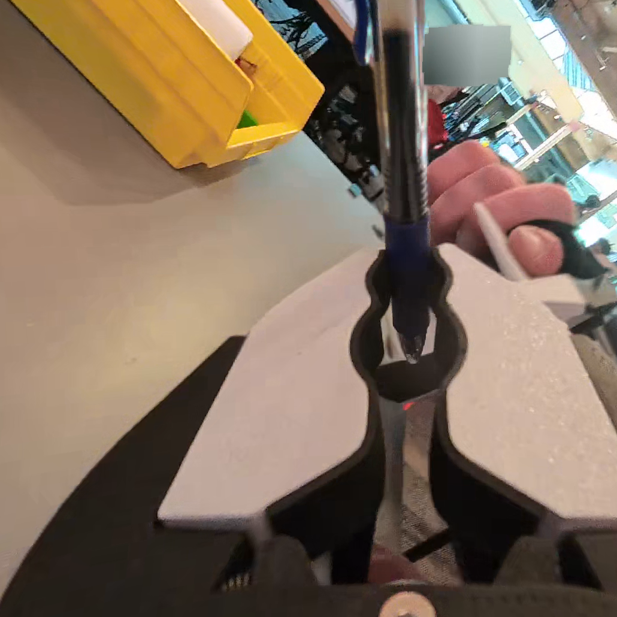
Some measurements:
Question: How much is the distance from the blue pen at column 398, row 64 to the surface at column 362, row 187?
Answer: 364.7 cm.

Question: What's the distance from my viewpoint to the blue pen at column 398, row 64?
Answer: 8.9 cm.

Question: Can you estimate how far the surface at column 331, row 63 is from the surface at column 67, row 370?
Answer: 171.5 cm.

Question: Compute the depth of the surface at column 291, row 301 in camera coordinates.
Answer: 10.6 cm.

